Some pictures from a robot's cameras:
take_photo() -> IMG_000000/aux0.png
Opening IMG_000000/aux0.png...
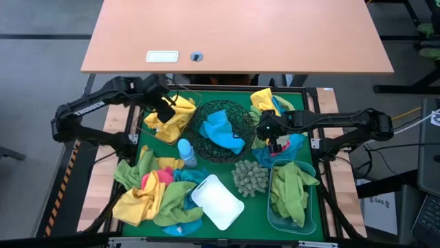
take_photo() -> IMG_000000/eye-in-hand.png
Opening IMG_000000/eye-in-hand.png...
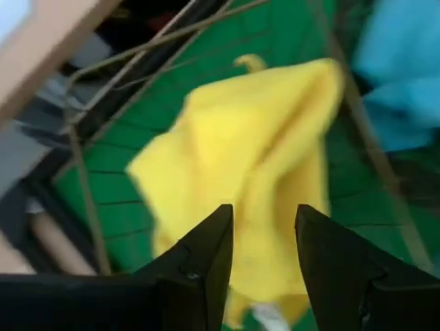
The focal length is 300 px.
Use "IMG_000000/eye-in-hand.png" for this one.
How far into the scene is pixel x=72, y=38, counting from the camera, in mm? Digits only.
402
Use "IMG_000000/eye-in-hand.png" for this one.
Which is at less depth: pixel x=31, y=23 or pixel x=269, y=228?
pixel x=269, y=228
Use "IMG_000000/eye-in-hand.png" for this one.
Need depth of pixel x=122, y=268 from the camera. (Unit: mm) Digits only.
351
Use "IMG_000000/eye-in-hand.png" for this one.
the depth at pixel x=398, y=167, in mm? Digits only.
311
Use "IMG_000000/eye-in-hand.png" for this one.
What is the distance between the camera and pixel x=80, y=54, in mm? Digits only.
410
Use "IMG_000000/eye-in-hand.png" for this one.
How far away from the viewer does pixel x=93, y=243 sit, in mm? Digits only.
353
